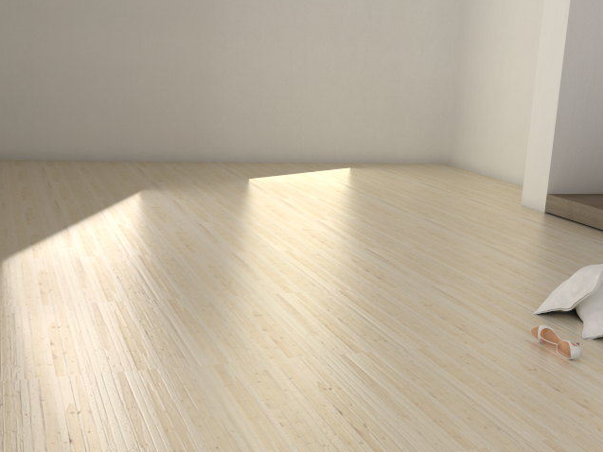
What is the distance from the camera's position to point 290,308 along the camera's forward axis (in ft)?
13.3

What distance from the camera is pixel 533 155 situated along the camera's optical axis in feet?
23.7

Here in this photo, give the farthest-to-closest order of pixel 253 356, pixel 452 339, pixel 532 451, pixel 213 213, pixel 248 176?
pixel 248 176 > pixel 213 213 > pixel 452 339 > pixel 253 356 > pixel 532 451

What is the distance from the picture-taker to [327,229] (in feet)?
19.5

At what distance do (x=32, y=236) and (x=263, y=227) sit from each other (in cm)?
154

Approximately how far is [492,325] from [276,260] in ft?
4.90

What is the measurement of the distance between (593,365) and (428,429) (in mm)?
1060

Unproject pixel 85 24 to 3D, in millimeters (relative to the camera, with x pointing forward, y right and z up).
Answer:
(8421, -2134, 1997)

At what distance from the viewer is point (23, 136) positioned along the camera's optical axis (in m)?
8.44

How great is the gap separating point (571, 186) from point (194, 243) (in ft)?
11.6

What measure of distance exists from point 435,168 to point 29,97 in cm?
444

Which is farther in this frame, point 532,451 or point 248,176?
point 248,176

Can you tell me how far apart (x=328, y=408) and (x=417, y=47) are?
7.38m

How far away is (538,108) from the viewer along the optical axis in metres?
7.16

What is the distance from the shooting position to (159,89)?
880 cm

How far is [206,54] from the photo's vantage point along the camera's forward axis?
8.88 metres

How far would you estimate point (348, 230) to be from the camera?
594 centimetres

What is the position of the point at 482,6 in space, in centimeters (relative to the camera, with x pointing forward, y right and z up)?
(930, 200, 242)

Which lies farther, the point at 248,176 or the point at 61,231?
the point at 248,176

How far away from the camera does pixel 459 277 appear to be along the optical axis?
4797 millimetres

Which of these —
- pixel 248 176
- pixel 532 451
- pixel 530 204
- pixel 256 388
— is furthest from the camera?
pixel 248 176

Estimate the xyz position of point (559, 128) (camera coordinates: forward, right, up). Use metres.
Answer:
(6.96, 2.15, 0.81)

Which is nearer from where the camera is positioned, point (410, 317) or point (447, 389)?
point (447, 389)
